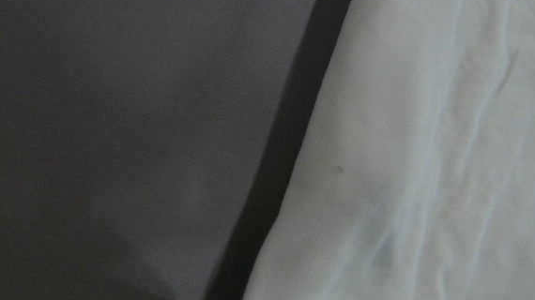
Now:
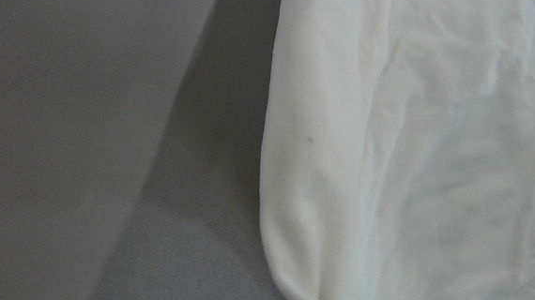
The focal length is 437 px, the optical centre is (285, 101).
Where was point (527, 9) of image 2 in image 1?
out of view
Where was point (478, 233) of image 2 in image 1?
out of view
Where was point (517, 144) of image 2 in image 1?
out of view
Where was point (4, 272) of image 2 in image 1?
out of view
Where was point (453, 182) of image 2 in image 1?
out of view
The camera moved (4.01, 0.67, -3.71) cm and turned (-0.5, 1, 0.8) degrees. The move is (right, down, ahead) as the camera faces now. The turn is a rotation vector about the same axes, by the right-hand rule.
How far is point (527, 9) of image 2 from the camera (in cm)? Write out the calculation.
Match in image 1: out of view, so can't triangulate
Estimated depth: about 28.4 cm
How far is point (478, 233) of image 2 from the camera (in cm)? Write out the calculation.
Match in image 1: out of view, so can't triangulate
Estimated depth: about 27.6 cm
